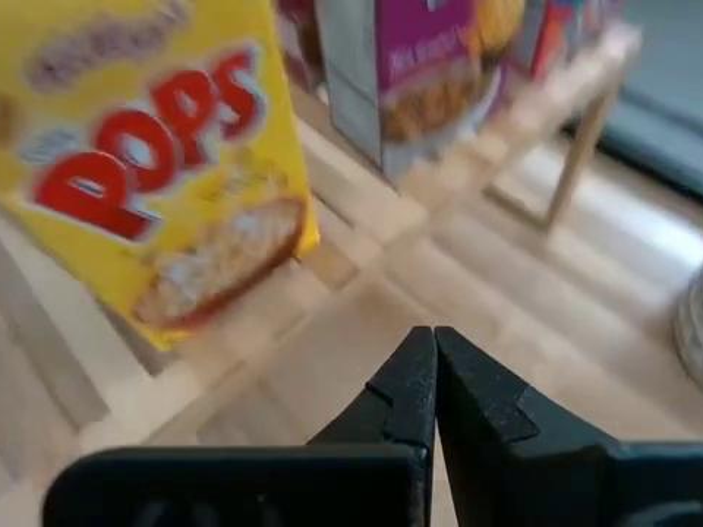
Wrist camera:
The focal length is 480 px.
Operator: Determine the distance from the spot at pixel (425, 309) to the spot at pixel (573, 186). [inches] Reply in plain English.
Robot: About 5.9 in.
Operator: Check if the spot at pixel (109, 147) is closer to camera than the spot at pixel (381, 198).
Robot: Yes.
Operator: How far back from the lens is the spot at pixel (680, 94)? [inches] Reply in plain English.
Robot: Depth: 64.0 in.
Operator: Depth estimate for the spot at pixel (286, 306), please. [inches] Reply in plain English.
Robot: I'd estimate 7.0 in.
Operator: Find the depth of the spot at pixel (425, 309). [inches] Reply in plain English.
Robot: Depth: 14.1 in.
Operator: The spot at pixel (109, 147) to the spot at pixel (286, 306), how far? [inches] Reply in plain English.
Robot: Around 3.3 in.
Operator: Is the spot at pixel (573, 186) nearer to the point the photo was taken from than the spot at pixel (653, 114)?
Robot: Yes.
